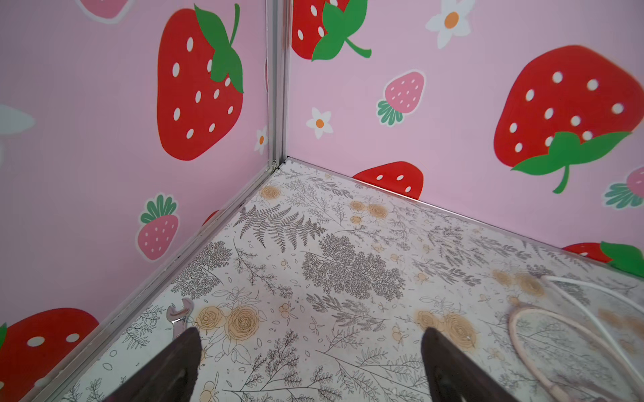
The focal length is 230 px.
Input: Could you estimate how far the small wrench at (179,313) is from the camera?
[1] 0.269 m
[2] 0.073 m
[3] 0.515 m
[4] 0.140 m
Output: [1]
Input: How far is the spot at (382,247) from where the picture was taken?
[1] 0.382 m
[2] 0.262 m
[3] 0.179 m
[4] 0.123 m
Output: [1]
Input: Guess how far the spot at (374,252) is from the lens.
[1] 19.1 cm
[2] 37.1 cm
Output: [2]
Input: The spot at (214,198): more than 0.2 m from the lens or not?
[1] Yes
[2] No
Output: [1]
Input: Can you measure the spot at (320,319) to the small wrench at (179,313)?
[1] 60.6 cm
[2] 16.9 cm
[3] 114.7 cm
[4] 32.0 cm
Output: [2]
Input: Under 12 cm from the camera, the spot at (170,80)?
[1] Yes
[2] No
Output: [2]
